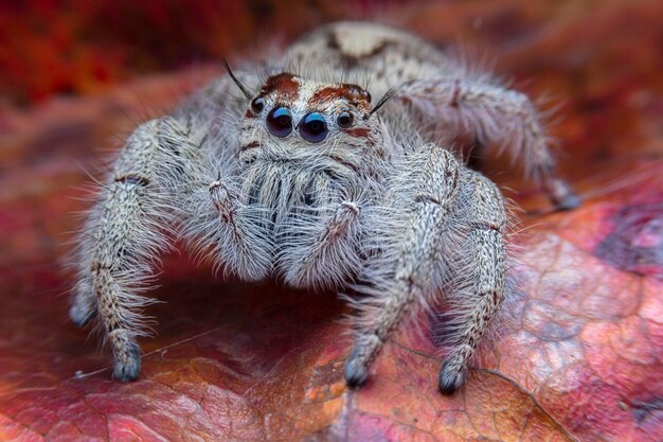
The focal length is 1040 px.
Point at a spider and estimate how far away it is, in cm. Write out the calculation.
Location: (324, 192)
Opposite edges: (83, 230), (549, 158)
Size in pixels = √((549 - 83)² + (230 - 158)²) = 472 px
True size ≈ 1.8 cm
Depth = focal length × true size / size in pixels = 1040 × 1.8 / 472 = 4.0 cm
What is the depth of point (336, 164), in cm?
3.8
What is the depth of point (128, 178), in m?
0.039
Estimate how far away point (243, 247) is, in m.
0.038
